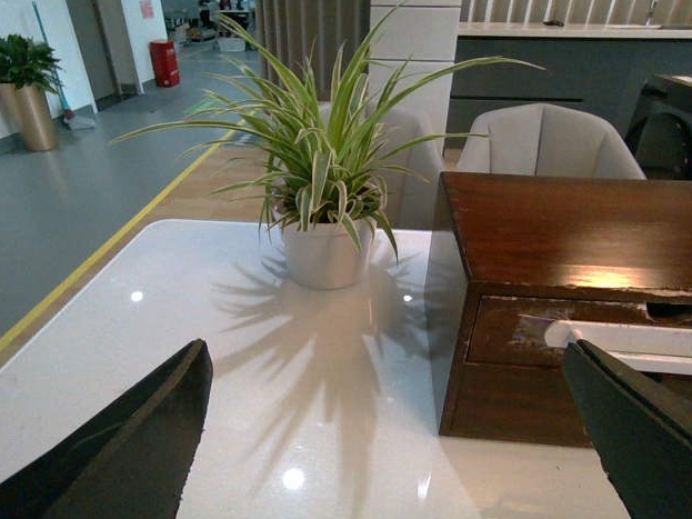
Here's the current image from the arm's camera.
Input: Can you tell me which is farther away, pixel (157, 415) or pixel (351, 463)?
Output: Pixel (351, 463)
Input: Estimate depth: pixel (451, 187).
Output: Around 56.0 centimetres
Input: Give the depth of pixel (497, 165) relative to the camera.
Output: Around 114.7 centimetres
Input: Which of pixel (330, 136) and pixel (597, 445) is at the greater distance from the camera?
Output: Pixel (330, 136)
Input: Tell me the distance from the viewpoint to pixel (324, 199).
Output: Around 62.1 centimetres
